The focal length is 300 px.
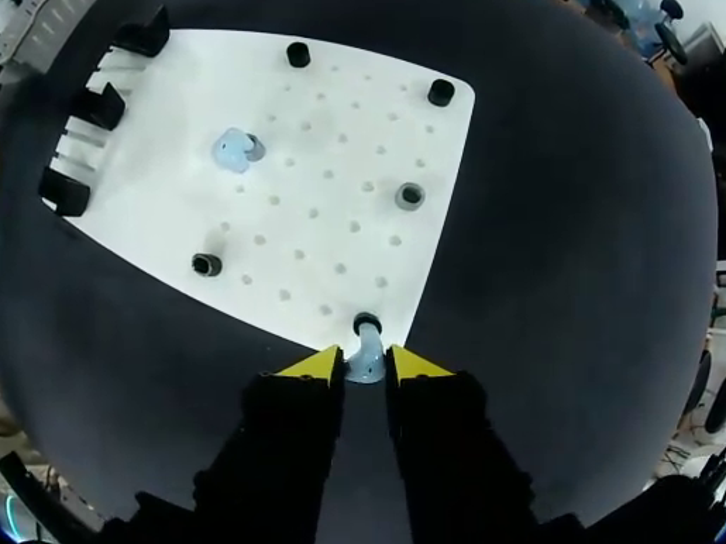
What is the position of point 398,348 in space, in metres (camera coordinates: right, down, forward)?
(0.012, 0.028, 0.105)

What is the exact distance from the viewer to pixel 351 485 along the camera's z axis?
0.145 meters

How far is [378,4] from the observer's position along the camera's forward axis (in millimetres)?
140

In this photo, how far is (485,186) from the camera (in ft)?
0.468

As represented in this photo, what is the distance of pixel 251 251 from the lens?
137mm

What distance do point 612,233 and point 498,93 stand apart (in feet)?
0.390

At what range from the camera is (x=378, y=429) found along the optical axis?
0.144m

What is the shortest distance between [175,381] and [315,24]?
0.767 feet

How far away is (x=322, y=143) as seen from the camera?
5.38 inches

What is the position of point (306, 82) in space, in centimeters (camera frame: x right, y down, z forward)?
(-3.2, -10.1, 13.6)

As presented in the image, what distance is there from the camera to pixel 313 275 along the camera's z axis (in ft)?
0.452

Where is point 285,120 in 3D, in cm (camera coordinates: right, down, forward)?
(-4.1, -7.7, 13.6)

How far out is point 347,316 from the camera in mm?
138

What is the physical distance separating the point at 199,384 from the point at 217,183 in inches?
4.31

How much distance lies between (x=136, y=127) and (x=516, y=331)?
25.9 cm

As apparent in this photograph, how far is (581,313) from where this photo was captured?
14.5 centimetres

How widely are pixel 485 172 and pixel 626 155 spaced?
136 mm

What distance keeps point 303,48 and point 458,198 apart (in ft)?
0.380
